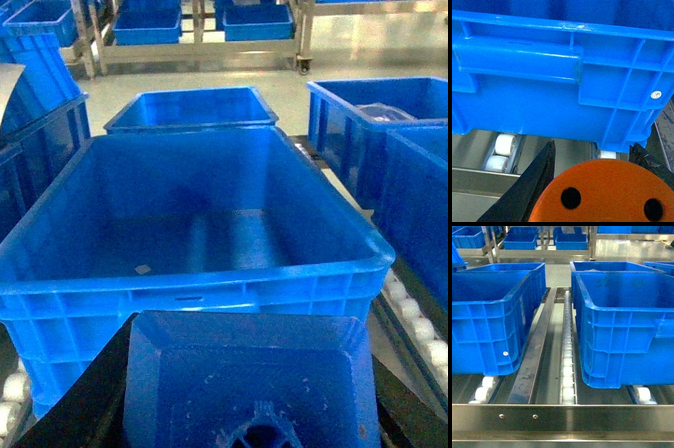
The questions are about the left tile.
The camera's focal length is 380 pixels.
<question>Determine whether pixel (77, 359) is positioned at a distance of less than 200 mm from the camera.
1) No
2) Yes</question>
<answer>1</answer>
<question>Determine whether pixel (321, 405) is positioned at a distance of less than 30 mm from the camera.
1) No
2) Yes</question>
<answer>1</answer>
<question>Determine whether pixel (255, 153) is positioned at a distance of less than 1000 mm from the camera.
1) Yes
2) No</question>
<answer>1</answer>
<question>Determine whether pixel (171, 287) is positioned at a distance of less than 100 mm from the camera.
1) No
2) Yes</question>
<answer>1</answer>
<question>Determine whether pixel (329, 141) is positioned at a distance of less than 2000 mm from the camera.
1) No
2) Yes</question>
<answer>2</answer>
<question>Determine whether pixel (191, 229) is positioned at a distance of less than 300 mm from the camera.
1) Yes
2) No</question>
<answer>2</answer>
